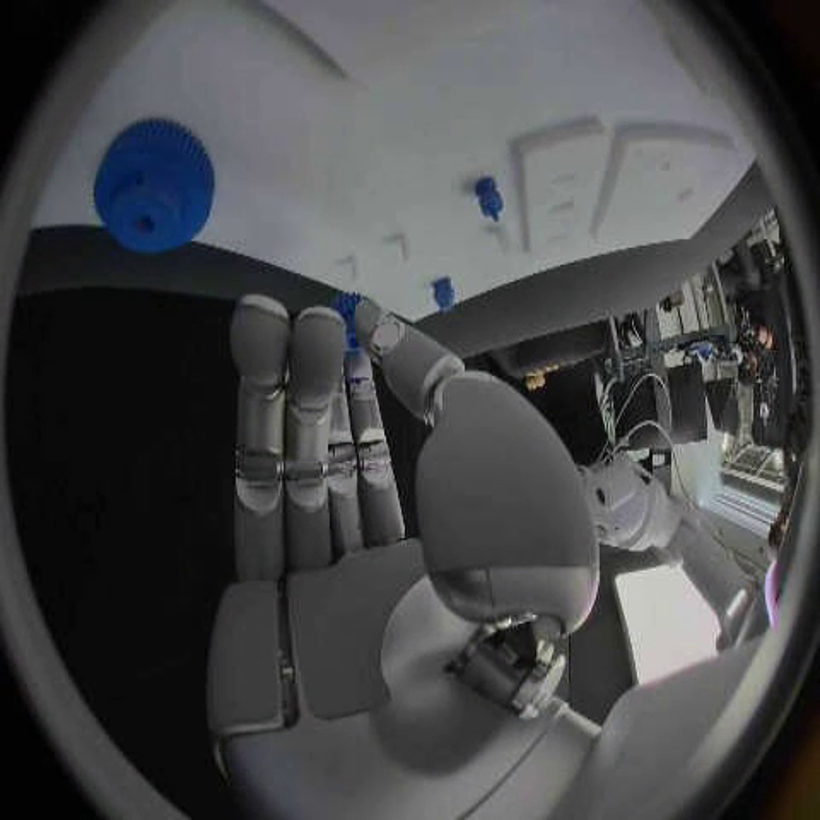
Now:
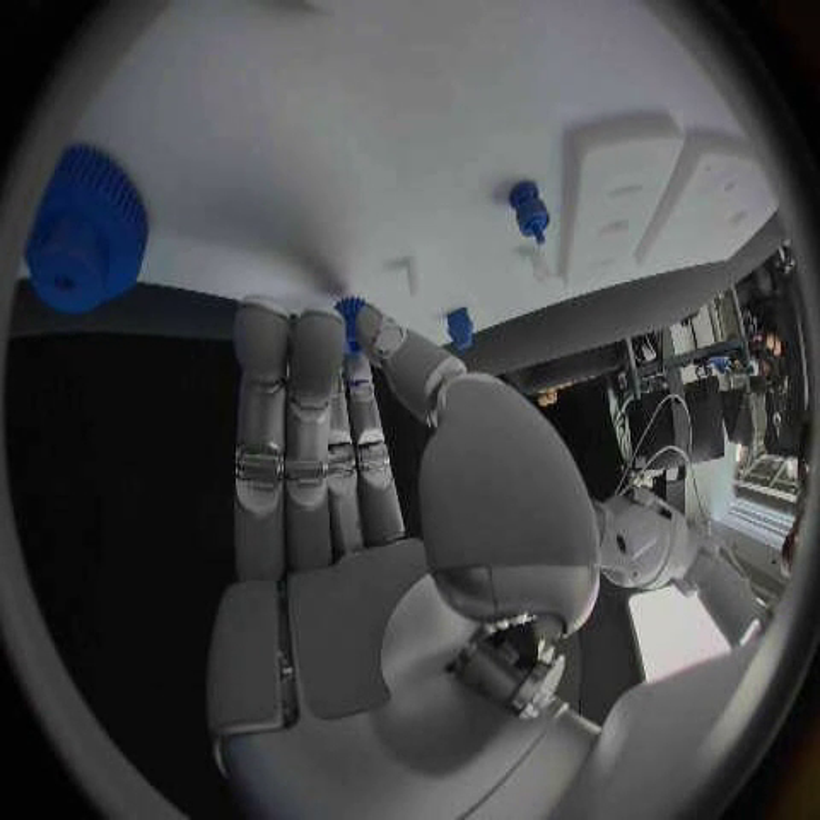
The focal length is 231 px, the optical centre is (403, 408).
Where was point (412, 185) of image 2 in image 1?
[404, 182]
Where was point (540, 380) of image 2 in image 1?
[527, 360]
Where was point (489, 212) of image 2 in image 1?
[459, 201]
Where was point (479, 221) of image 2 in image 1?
[453, 206]
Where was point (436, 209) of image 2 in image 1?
[421, 198]
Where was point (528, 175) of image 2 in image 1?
[487, 172]
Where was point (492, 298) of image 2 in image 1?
[470, 269]
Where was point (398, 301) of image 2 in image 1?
[392, 270]
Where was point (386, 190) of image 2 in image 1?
[386, 185]
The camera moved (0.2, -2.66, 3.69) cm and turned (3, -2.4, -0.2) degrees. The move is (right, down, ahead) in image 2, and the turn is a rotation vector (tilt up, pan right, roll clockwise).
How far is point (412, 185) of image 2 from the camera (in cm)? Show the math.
Same point in image 1: (404, 182)
Lens distortion: small
With the camera's turn undone = (404, 182) rotated by (-3, 2.4, 0.2) degrees = (414, 204)
Disparity in y = 204 - 185 = 19 px
Pixels from centre = 204 - 408 = -204 px
Depth = (focal length * move down - pixels from centre * move ahead) / disparity = (231 * (-2.66) - (-204) * 3.69) / 19 = (-614.46 - (-752.76)) / 19 = 138.3 / 19 = 7.3 cm
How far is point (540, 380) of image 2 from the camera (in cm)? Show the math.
Same point in image 1: (527, 360)
Lens distortion: too large to triangulate
Depth by eye: about 108.6 cm
